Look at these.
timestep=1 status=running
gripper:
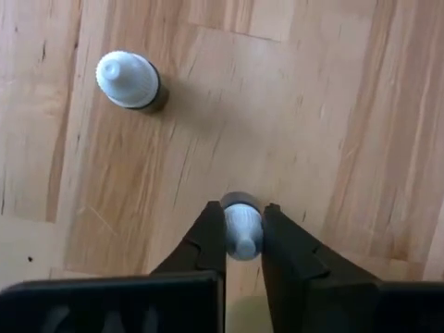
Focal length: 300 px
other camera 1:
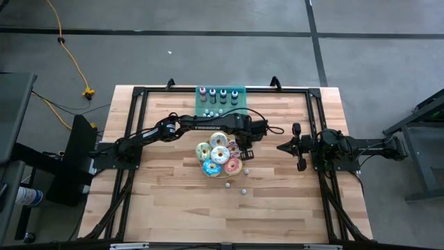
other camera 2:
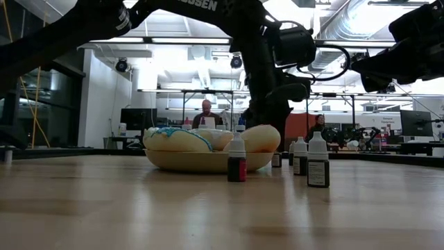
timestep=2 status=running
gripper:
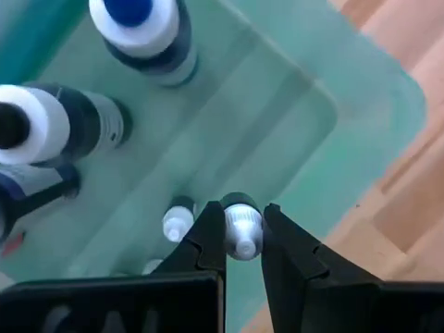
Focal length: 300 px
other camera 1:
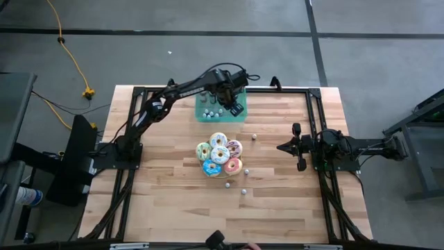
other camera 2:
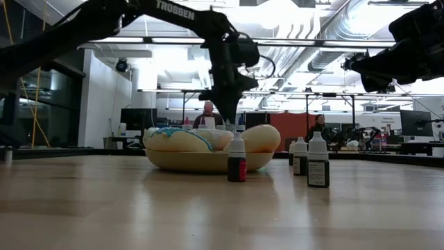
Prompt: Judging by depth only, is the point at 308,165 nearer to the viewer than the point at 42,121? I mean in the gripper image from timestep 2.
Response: no

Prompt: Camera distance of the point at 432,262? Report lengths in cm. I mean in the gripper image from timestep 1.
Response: 14.3 cm

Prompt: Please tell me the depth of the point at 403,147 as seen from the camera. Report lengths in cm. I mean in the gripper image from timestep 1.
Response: 13.6 cm

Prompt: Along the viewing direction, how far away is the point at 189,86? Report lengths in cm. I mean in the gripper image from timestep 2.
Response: 19.3 cm

